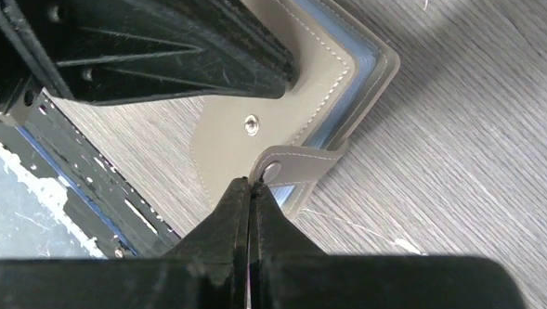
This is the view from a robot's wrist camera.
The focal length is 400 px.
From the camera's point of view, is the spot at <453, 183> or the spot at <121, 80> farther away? The spot at <453, 183>
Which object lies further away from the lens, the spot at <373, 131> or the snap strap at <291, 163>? The spot at <373, 131>
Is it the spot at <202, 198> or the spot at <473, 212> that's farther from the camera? The spot at <202, 198>
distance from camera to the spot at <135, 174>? 29.9 centimeters
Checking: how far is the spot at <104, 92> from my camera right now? 14.6 centimeters
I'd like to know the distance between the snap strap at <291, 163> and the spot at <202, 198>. 14.4 centimeters
